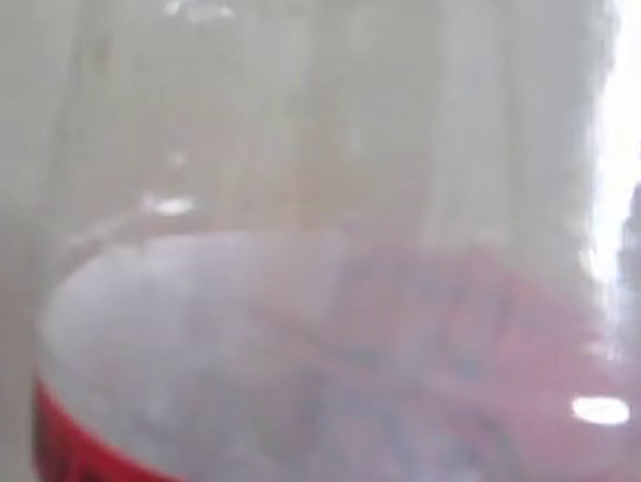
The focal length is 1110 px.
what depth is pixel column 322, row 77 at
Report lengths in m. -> Roughly 0.144 metres.
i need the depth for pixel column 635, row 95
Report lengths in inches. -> Roughly 6.1 inches.
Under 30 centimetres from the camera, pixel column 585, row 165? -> Yep.
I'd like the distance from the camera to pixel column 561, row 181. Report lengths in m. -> Roughly 0.157 metres.
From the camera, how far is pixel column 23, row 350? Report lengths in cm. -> Roughly 14.4 centimetres.
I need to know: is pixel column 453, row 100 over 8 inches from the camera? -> Nope.
